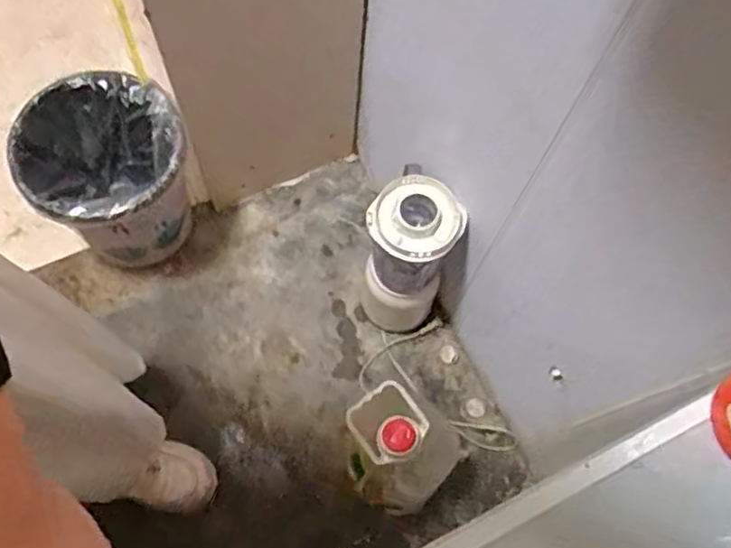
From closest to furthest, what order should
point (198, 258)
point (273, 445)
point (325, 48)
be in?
point (325, 48) < point (273, 445) < point (198, 258)

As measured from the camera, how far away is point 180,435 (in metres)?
1.15

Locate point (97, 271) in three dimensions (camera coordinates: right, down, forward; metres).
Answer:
(-0.473, -0.005, 1.191)

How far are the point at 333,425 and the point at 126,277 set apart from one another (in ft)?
1.46

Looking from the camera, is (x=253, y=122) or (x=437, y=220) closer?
(x=437, y=220)

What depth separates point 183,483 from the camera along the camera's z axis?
1.06 m

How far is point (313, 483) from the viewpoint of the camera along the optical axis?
1112 mm

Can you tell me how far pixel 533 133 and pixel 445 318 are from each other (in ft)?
1.50

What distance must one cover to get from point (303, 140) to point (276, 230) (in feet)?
0.58

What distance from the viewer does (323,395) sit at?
46.25 inches

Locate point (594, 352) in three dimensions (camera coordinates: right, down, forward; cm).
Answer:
(34.8, 12.0, 103.5)

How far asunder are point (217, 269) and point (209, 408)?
10.14 inches

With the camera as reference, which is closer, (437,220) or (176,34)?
(437,220)

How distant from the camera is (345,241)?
4.191ft

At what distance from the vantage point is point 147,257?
1.18m

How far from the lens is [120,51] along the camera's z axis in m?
1.40

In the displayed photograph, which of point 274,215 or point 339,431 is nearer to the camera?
point 339,431

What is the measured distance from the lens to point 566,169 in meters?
0.84

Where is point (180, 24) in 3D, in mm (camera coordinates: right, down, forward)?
(-306, -413, 1118)

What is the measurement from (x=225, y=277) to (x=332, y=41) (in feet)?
1.57

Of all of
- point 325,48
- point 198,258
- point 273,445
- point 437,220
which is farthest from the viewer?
point 198,258

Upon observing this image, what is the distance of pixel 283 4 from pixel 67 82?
1.181 ft

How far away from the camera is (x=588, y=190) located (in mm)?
851
